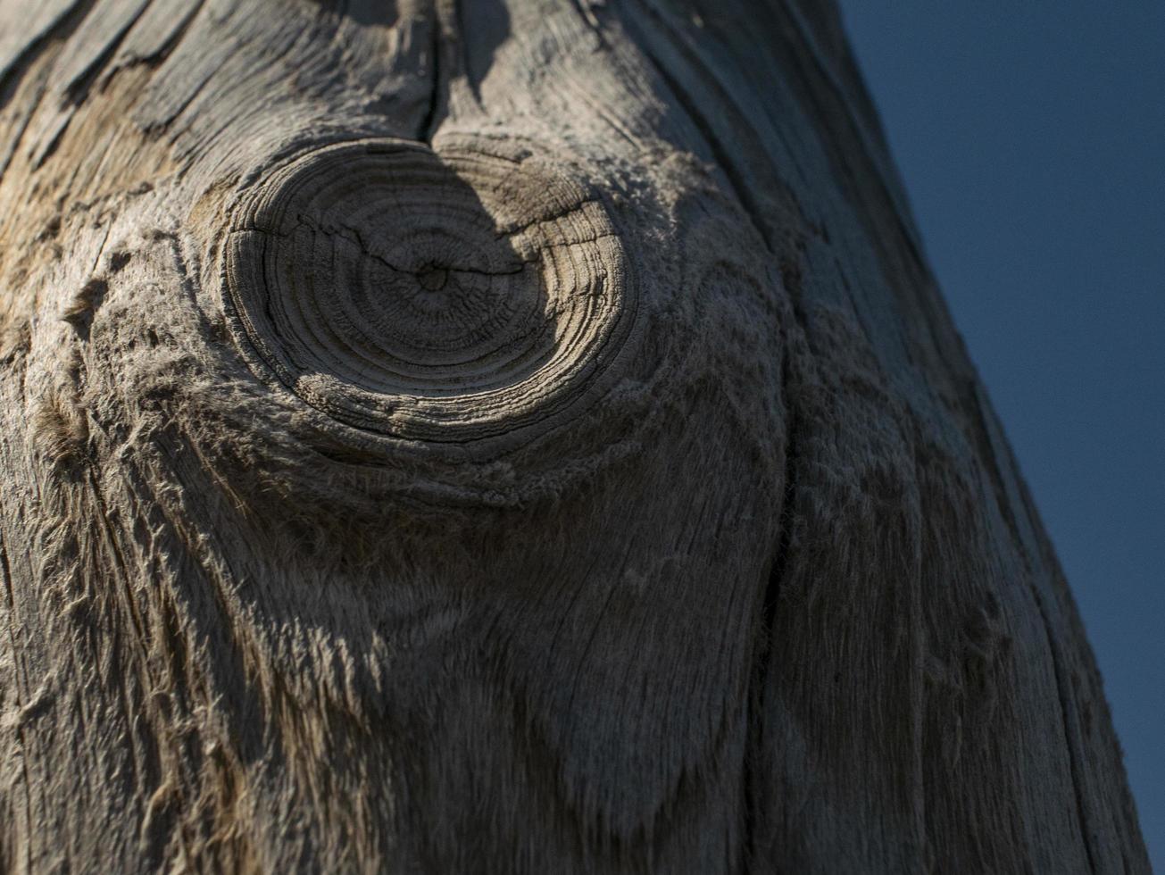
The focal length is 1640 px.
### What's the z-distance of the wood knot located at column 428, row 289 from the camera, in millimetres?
Approximately 405 millimetres

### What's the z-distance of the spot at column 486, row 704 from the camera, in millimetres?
Approximately 368 millimetres

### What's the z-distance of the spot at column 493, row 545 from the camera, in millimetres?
Approximately 377 millimetres

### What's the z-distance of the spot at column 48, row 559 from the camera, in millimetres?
Approximately 376 millimetres

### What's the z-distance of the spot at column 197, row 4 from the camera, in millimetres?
Approximately 488 millimetres

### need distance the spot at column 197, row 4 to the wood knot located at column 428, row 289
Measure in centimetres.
Approximately 14.6 centimetres

